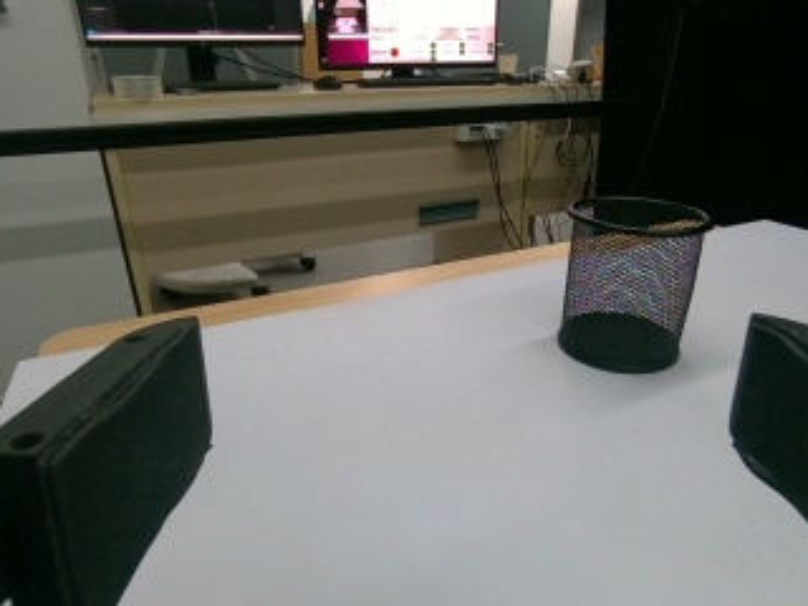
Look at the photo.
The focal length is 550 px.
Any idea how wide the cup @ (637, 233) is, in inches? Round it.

Probably around 3 in.

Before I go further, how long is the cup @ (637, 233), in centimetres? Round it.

I'd put the cup @ (637, 233) at 12 cm.

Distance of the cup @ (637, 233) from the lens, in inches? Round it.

13 in.

